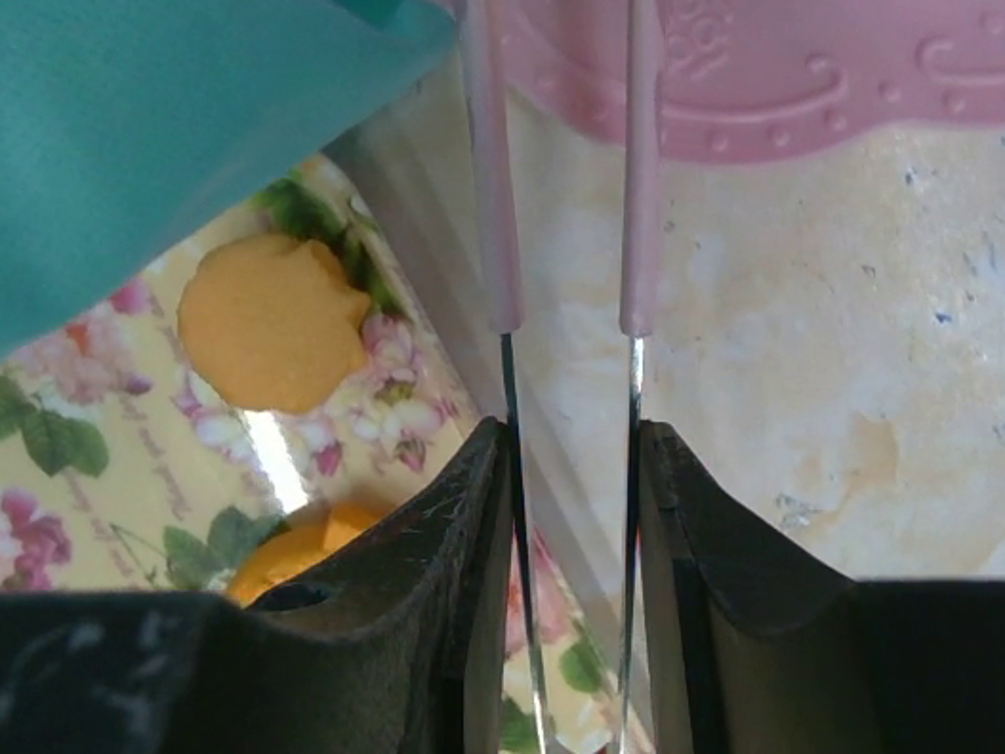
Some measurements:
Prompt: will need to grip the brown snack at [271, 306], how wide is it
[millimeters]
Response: 39 millimeters

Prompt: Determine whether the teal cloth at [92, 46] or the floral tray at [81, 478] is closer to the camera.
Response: The teal cloth

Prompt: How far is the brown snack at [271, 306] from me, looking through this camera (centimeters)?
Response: 18.3 centimeters

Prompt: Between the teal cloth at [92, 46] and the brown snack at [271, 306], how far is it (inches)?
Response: 2.9 inches

